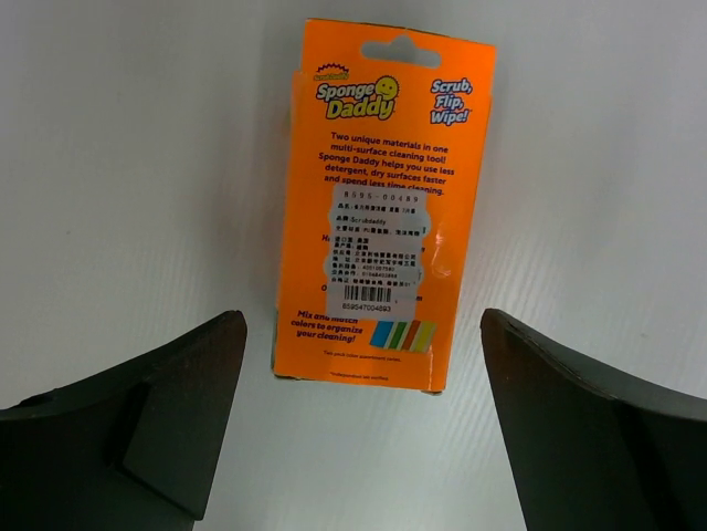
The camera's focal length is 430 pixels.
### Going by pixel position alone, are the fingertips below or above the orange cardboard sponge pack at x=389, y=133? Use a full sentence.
In the image, the fingertips are below the orange cardboard sponge pack at x=389, y=133.

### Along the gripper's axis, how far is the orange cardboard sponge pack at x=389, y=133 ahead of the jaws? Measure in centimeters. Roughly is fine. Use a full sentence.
The gripper's remaining advance to be level with the orange cardboard sponge pack at x=389, y=133 is 5 cm.

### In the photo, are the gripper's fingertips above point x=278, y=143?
No.

